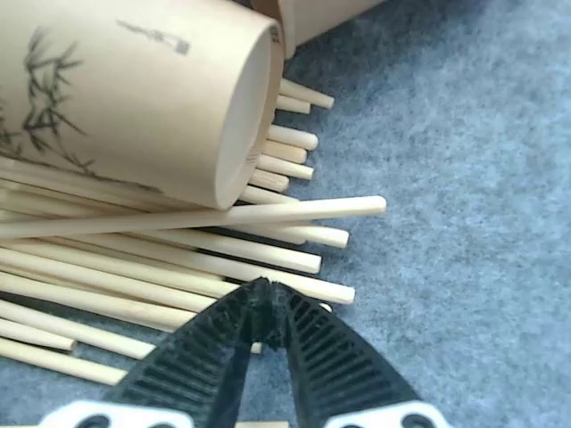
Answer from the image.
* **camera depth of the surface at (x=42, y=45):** 8.5 cm
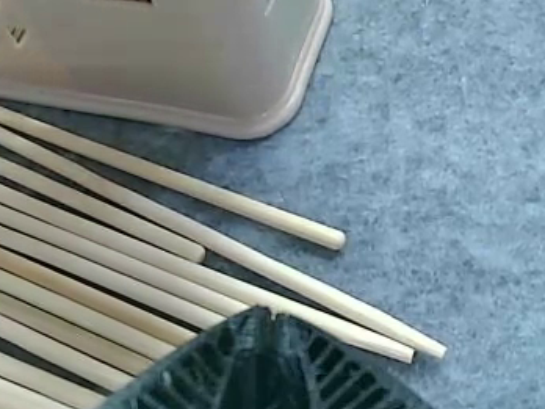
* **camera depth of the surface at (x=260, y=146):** 22.8 cm
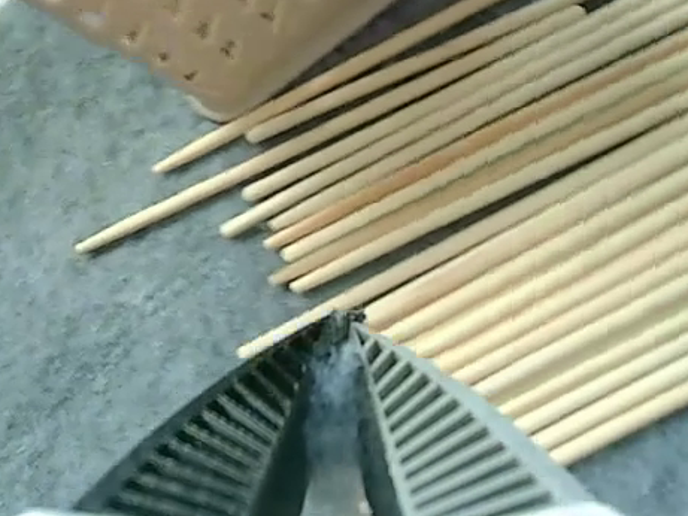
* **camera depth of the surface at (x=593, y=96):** 19.9 cm
